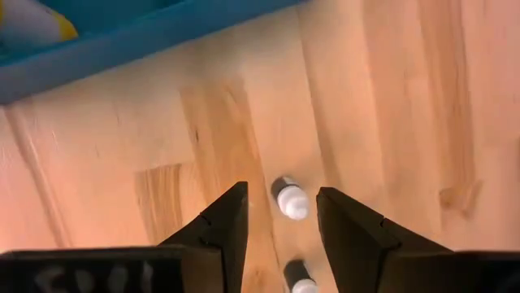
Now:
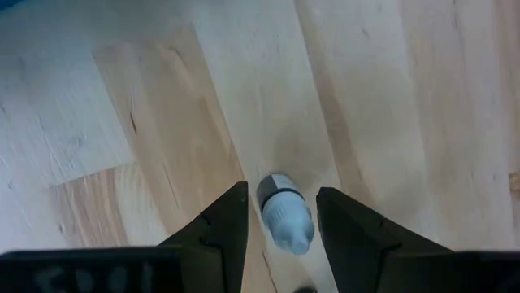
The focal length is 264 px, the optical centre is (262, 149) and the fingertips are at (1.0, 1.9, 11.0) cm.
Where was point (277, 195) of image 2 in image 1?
[289, 186]
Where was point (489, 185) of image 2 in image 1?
[426, 197]
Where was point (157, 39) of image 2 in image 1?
[218, 83]
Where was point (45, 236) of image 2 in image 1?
[128, 205]
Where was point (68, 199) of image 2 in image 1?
[147, 181]
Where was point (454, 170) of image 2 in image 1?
[403, 184]
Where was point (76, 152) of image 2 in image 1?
[158, 151]
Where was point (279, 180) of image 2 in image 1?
[288, 179]
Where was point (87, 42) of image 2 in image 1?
[176, 82]
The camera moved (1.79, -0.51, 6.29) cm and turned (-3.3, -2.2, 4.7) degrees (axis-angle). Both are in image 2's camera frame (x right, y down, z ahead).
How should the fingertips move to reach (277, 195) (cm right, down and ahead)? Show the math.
In image 1: (289, 186)
Lens distortion: small
Without the rotation = (289, 186) rotated by (3.3, 2.2, -4.7) degrees = (301, 168)
Parallax in y = 168 − 195 = -27 px
Pixels from centre = 168 − 149 = 19 px
Depth = (focal length × move down − pixels from centre × move ahead) ÷ parallax = (264 × (-0.51) − 19 × 6.29) ÷ (-27) = (-134.64 − 119.51) ÷ (-27) = -254.15 ÷ (-27) = 9.4 cm
Right of the camera = (x − centre x) × depth ÷ focal length = (277 − 262) × 9.4 ÷ 264 = 0.5 cm
Down from the camera = (y − centre y) × depth ÷ focal length = (195 − 149) × 9.4 ÷ 264 = 1.6 cm
From the fingertips = (right, down, depth) − fingertips = (0.5, 1.6, 9.4) − (1.0, 1.9, 11.0) = (-0.5, -0.3, -1.6) cm
Between the fingers? yes
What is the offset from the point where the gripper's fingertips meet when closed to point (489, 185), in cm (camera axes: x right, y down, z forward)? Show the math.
In image 1: (426, 197)
Lens distortion: small
Without the rotation = (426, 197) rotated by (3.3, 2.2, -4.7) degrees = (442, 168)
Parallax in x = 442 − 489 = -47 px
Pixels from centre = 442 − 262 = 180 px
Depth = (focal length × move right − pixels from centre × move ahead) ÷ parallax = (264 × 1.79 − 180 × 6.29) ÷ (-47) = (472.56 − 1132.2) ÷ (-47) = -659.64 ÷ (-47) = 14.0 cm
Right of the camera ≈ 12.2 cm
Down from the camera ≈ 2.0 cm
From the fingertips = (right, down, depth) − fingertips = (12.2, 2.0, 14.0) − (1.0, 1.9, 11.0) = (11.2, 0.1, 3.0) cm
Between the fingers? no
